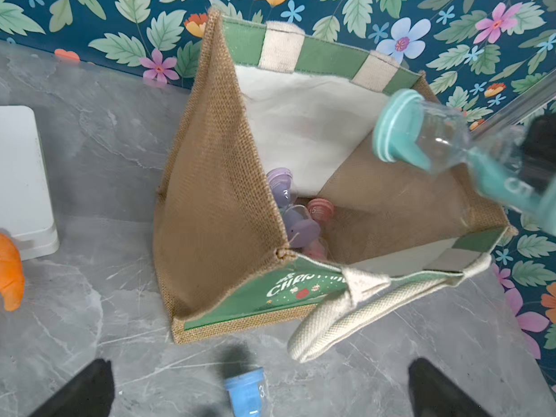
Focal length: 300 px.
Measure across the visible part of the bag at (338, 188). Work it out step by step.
Actual size ≈ 27.0 cm
Edge pixels: (291, 353), (377, 53)
Size in pixels = √((377 - 291)² + (353 - 53)²) = 312 px
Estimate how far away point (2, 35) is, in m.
0.411
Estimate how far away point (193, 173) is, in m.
0.226
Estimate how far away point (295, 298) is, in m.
0.331
